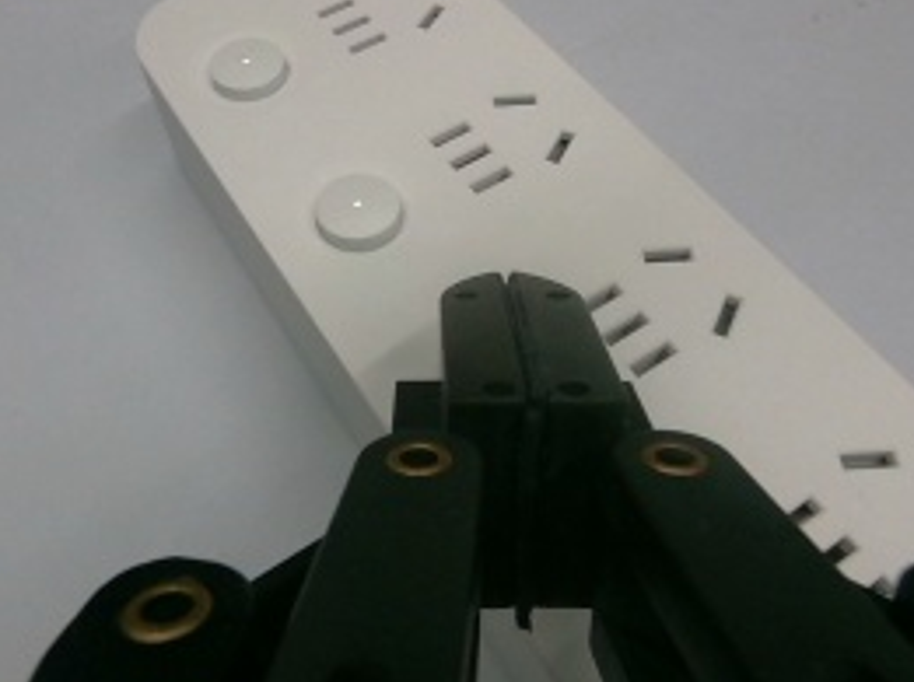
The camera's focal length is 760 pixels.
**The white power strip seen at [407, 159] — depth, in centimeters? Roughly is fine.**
Its depth is about 13 centimeters.

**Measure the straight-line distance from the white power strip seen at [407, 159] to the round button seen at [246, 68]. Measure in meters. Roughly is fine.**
About 0.04 meters apart.

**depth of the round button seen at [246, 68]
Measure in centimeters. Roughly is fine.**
About 14 centimeters from the camera.

